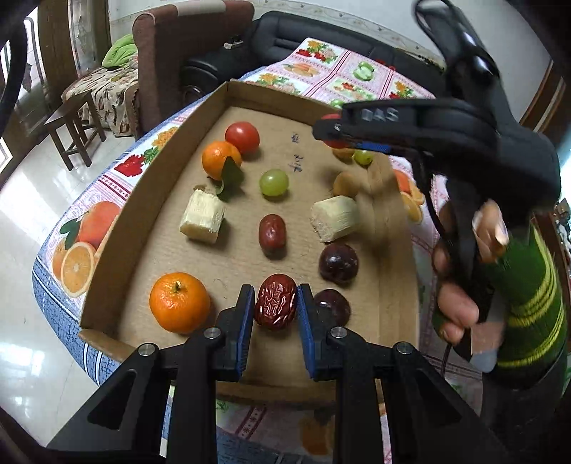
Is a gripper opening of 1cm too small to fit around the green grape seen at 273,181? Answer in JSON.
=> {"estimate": true}
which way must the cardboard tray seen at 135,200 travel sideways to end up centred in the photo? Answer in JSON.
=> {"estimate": "right"}
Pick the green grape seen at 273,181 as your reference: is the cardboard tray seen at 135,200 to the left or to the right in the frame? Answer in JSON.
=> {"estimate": "left"}
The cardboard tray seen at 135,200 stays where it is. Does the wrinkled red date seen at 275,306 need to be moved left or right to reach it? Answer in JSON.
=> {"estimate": "left"}
